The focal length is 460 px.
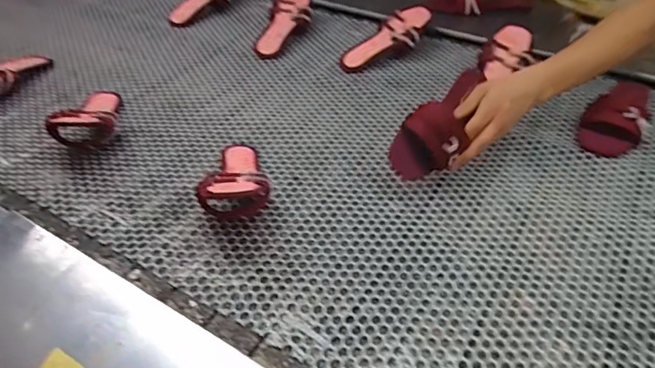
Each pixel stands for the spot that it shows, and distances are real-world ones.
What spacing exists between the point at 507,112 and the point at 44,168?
2.488 feet

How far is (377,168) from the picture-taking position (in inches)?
29.65

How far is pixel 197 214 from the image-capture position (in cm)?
67.8

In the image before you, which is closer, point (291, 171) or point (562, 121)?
point (291, 171)

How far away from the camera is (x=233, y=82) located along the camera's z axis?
1.00 metres

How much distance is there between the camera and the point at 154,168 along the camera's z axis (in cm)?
78.1

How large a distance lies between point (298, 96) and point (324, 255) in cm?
43.2

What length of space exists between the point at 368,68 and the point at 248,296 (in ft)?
1.98

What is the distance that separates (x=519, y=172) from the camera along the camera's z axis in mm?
746

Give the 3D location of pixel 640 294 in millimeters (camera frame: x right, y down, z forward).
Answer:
(387, 137, 569)

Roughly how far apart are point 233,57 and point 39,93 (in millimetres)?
417

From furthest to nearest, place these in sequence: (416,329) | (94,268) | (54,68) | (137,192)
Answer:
(54,68)
(137,192)
(94,268)
(416,329)

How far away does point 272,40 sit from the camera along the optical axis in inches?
43.71

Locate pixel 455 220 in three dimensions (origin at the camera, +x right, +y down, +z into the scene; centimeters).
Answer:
(18.5, 5.4, 67.0)

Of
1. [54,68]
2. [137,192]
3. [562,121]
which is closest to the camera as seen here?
[137,192]

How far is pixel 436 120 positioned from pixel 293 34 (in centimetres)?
54.8

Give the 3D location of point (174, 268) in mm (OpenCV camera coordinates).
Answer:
(-199, 110, 598)

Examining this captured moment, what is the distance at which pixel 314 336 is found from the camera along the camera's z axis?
52.6 cm

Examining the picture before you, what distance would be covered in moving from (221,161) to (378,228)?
0.29m

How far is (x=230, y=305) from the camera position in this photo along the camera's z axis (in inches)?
21.74

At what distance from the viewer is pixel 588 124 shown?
2.627ft

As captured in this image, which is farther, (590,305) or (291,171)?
(291,171)

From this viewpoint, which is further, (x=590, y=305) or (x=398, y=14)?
(x=398, y=14)
